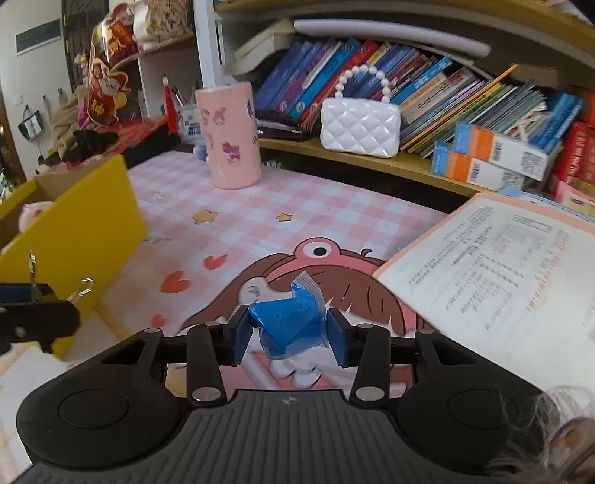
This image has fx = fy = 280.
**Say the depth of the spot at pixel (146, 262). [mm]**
The spot at pixel (146, 262) sits about 300 millimeters away.

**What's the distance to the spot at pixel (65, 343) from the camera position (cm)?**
19.6 centimeters from the camera.

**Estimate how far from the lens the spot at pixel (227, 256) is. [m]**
Maybe 0.300 meters.

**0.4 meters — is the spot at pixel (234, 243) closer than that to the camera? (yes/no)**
yes

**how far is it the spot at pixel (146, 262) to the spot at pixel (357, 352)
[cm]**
They're about 28.5 centimeters apart.

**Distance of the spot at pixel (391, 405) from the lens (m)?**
It's about 0.053 meters away.

